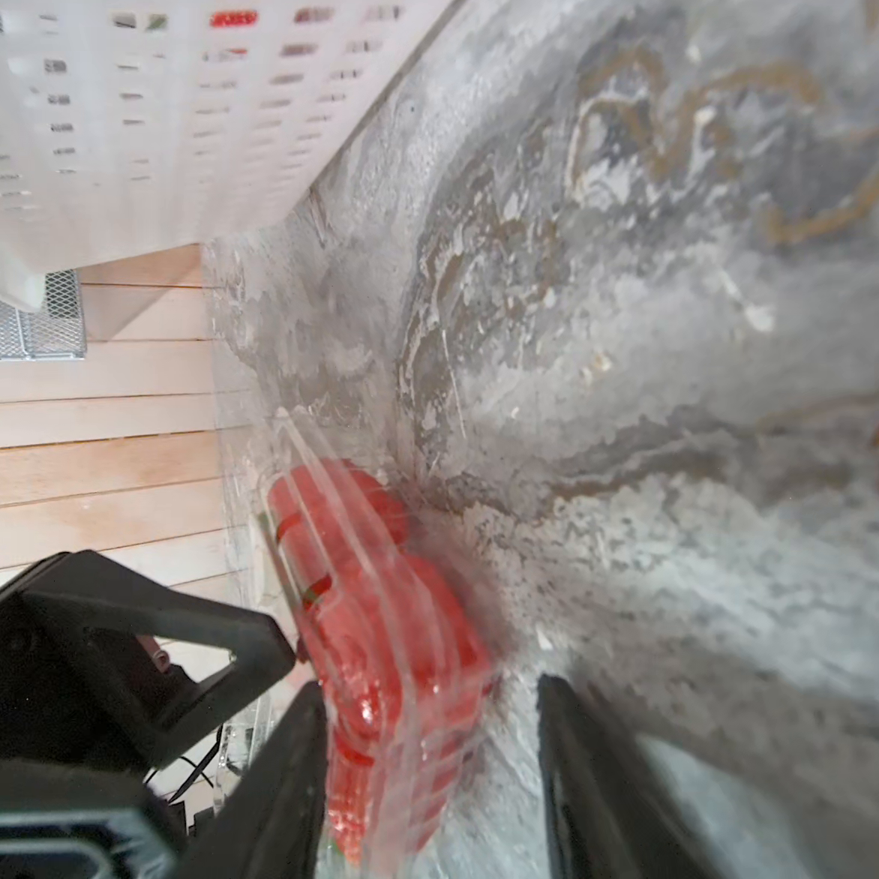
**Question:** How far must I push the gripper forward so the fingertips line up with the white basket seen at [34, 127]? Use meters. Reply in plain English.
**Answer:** Only counting the approach direction, the white basket seen at [34, 127] is forward of the fingertip plane by 0.050 meters.

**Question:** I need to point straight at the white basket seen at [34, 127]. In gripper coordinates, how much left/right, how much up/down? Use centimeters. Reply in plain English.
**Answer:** In the gripper's frame, pointing the fingers straight at the white basket seen at [34, 127] calls for a shift of 8.1 centimeters left and 9.2 centimeters up.

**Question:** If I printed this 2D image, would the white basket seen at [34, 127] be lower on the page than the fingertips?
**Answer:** No.

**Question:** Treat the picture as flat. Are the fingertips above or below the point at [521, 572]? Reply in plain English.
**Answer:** The fingertips appear below the point at [521, 572] in the picture.

